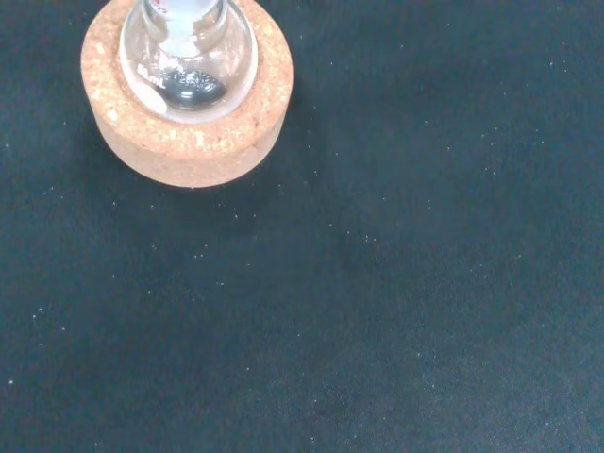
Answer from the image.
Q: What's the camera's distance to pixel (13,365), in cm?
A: 19.9 cm
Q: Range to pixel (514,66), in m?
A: 0.281 m
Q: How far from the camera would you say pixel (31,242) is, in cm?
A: 21.3 cm
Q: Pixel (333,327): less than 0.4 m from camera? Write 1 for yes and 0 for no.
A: 1
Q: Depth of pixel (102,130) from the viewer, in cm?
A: 21.8 cm
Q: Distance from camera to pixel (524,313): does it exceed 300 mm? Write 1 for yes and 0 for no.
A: 0
